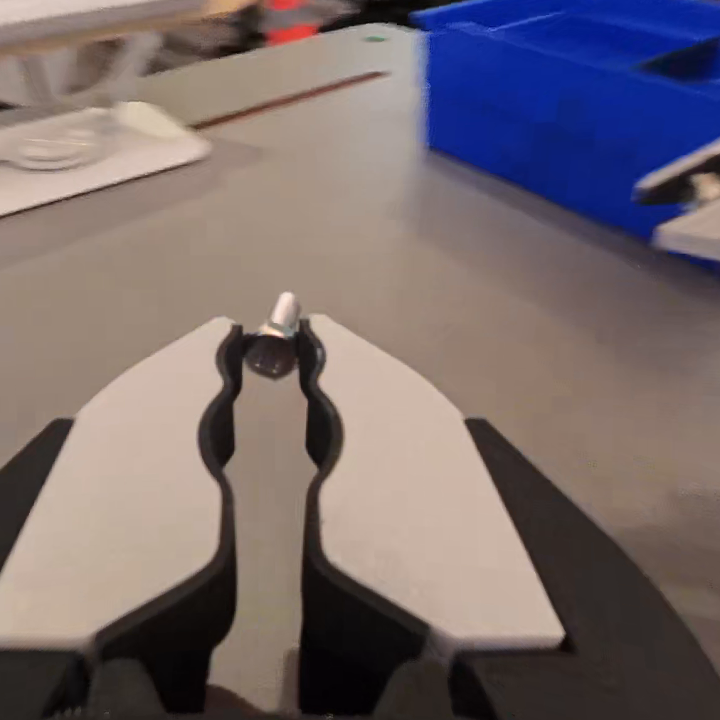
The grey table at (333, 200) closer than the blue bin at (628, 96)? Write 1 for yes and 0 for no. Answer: 0
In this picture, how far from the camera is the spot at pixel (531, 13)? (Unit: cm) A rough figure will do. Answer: 54 cm
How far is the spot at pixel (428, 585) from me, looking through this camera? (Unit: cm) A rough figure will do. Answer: 7 cm
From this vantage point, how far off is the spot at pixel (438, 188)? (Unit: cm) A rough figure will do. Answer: 47 cm
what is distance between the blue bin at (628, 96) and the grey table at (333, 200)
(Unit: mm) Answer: 197 mm
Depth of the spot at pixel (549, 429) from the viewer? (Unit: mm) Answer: 289 mm
